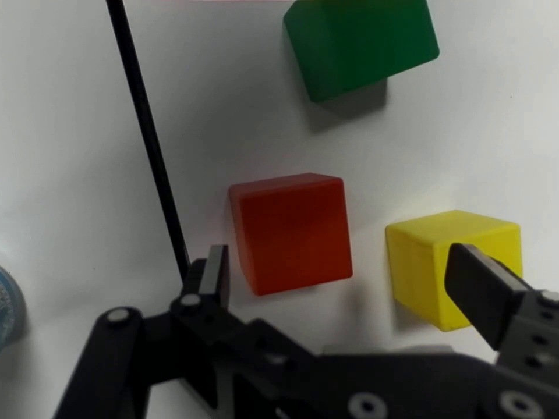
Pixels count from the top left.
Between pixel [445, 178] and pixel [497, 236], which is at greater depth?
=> pixel [445, 178]
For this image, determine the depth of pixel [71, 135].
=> about 20.1 cm
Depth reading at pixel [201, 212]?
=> about 22.2 cm
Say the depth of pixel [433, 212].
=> about 25.4 cm
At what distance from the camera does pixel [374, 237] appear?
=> about 24.8 cm
